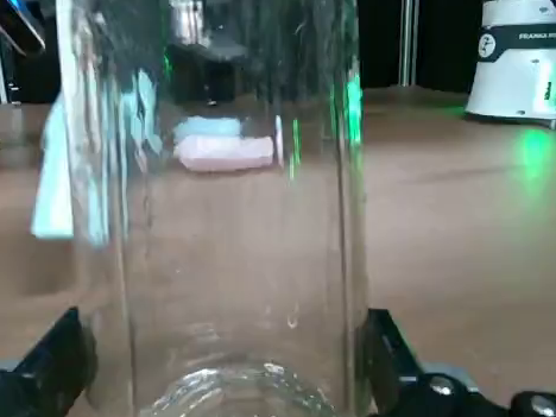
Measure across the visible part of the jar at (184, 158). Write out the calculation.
True size ≈ 7.6 cm
Edge pixels: (70, 162), (360, 153)
Size in pixels = √((360 − 70)² + (162 − 153)²) = 290 px
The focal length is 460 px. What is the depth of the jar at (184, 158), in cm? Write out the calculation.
Depth = focal length × true size ÷ size in pixels = 460 × 7.6 ÷ 290 = 12.1 cm
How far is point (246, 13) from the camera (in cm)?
11.0
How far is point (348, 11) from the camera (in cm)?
11.8
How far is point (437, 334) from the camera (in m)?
0.21
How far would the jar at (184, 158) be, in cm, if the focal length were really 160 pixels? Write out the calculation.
Depth = focal length × true size ÷ size in pixels = 160 × 7.6 ÷ 290 = 4.2 cm
